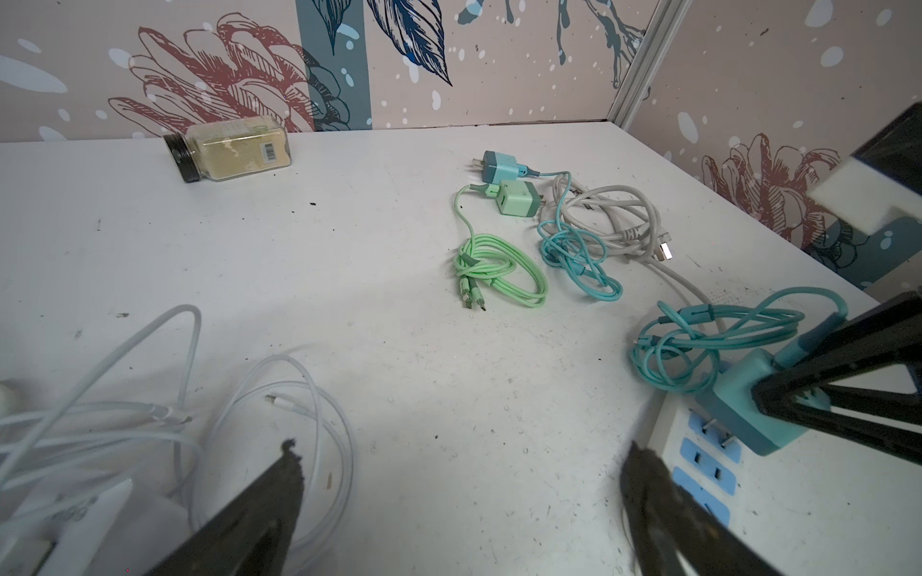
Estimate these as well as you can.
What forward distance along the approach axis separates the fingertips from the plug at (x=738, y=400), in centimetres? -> 8.4
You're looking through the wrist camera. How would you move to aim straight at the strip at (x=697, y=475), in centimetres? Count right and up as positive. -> [+15.1, -10.5]
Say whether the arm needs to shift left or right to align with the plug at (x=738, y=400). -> right
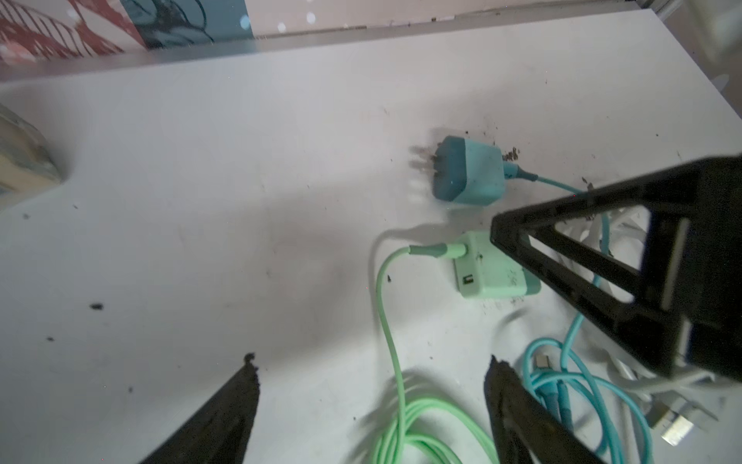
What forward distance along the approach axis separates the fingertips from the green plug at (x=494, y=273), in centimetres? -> 7.0
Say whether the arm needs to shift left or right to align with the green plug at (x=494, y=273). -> right
